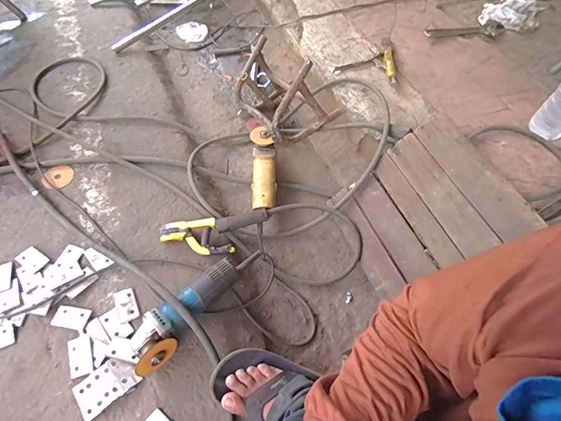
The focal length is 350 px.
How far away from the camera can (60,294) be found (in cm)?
73.0

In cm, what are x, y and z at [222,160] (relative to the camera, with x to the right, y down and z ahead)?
(-17.0, -14.6, 103.6)

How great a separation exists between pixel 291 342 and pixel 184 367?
22.4 centimetres

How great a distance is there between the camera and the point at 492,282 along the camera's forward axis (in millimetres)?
227

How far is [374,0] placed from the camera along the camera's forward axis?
1.215 meters

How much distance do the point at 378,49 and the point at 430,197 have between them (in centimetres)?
55.4

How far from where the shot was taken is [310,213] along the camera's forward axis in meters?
0.925

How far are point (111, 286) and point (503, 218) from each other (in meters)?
0.807

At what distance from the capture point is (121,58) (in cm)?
117.7

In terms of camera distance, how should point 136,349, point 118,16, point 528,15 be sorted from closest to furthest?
point 136,349 < point 528,15 < point 118,16

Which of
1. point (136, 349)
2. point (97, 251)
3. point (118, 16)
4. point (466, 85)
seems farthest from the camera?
point (118, 16)

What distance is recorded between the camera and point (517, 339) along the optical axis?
0.198m

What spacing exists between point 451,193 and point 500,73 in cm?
54.2

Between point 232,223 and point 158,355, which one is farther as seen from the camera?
point 232,223

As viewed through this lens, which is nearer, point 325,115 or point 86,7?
point 325,115

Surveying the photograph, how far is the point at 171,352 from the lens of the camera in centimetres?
65.9

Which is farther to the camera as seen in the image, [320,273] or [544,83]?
[544,83]

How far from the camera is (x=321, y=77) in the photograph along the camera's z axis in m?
1.061

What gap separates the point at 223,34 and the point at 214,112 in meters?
0.411

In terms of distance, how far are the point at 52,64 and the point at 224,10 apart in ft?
2.232

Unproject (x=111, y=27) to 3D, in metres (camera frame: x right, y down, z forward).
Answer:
(-0.617, -0.671, 1.287)

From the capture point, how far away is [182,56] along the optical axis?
129.8 cm

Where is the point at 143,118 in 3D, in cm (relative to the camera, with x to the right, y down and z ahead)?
(-40.8, -27.3, 104.5)
